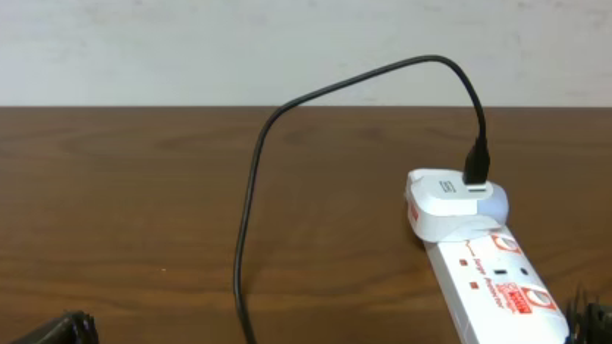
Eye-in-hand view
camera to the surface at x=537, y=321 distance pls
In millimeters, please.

278

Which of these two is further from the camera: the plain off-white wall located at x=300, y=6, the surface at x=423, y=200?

plain off-white wall located at x=300, y=6

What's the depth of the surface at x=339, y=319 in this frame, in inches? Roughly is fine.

12

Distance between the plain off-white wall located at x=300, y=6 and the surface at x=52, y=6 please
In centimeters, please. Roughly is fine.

28

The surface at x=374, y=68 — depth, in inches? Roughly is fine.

23

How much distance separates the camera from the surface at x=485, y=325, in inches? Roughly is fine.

11

